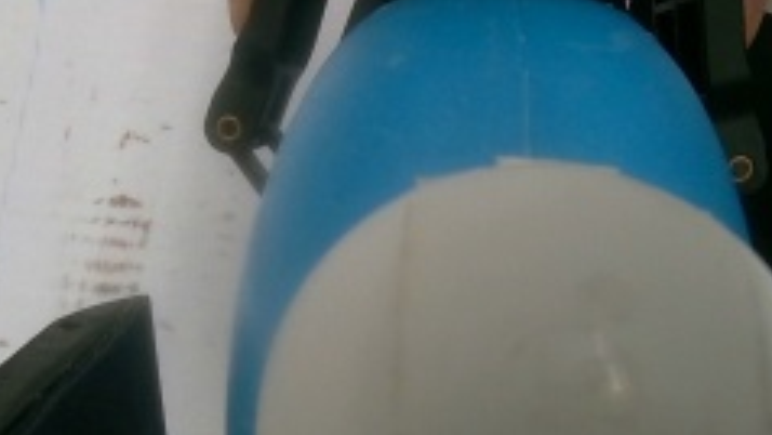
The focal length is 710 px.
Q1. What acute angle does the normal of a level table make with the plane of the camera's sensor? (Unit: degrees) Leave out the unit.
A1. 81

